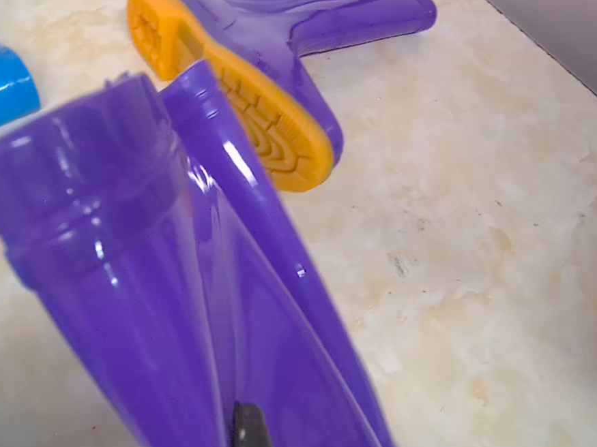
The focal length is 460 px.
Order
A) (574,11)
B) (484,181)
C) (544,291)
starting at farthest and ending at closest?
(574,11) > (484,181) > (544,291)

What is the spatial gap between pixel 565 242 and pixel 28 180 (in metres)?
0.412

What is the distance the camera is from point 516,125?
453mm

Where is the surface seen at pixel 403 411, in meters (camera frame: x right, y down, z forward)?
(0.058, 0.103, 0.298)

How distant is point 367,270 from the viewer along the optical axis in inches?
13.42

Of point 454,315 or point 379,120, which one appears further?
point 379,120

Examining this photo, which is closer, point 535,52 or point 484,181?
point 484,181

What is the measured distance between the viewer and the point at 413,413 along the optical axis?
299 mm

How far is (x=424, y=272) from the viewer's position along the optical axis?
1.151 feet

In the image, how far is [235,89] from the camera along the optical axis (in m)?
0.299

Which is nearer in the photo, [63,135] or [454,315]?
[63,135]

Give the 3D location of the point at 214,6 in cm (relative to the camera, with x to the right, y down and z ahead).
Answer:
(-7.3, -17.5, 37.4)

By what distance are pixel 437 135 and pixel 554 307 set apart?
0.153 meters

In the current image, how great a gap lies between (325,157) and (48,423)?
21.6 centimetres

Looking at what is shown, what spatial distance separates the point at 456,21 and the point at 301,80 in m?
0.302

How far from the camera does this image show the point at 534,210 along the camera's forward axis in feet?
1.328

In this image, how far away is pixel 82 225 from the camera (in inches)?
2.23

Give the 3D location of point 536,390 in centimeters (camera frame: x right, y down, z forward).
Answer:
(14.2, 9.5, 32.6)

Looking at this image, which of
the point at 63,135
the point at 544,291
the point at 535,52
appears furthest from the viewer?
the point at 535,52

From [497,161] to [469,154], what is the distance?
0.076 feet

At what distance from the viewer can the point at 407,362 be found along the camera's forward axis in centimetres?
31.3

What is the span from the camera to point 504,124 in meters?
0.452
